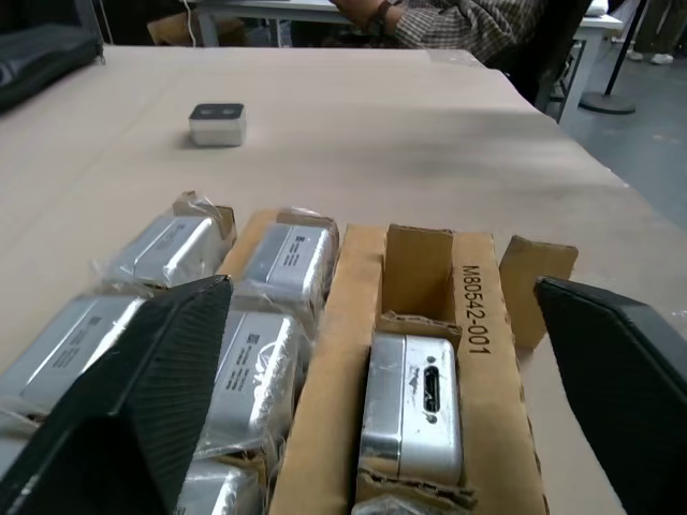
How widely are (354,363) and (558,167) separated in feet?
0.887

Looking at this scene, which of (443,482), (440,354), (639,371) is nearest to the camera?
(639,371)

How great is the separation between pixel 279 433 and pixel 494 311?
7.6 cm

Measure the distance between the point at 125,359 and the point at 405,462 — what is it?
0.204 ft

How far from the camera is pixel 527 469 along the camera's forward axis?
0.310 ft

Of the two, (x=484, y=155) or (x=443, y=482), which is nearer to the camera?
(x=443, y=482)

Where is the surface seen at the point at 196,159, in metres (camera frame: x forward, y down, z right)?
(0.319, -0.075, -0.110)

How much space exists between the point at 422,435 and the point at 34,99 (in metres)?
0.502

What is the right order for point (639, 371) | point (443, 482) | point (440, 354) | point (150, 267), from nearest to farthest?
point (639, 371) < point (443, 482) < point (440, 354) < point (150, 267)

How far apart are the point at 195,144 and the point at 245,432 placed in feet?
0.967

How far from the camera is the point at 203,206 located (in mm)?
175

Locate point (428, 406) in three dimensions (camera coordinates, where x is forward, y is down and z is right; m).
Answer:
(0.103, 0.036, 0.021)

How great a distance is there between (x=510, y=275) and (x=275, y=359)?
0.094 m

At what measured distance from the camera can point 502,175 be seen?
0.304 m

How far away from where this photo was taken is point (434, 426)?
0.322 feet

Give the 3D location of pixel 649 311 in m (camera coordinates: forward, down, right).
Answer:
(0.073, 0.009, 0.054)

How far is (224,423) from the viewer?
0.097 metres

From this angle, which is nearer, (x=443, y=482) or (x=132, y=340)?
(x=132, y=340)

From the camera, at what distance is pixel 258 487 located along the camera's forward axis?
0.090 metres

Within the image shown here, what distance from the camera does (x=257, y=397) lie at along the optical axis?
10.2 cm

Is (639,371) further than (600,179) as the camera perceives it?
No

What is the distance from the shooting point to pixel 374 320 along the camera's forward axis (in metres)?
0.139

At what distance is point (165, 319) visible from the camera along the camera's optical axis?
0.071 metres
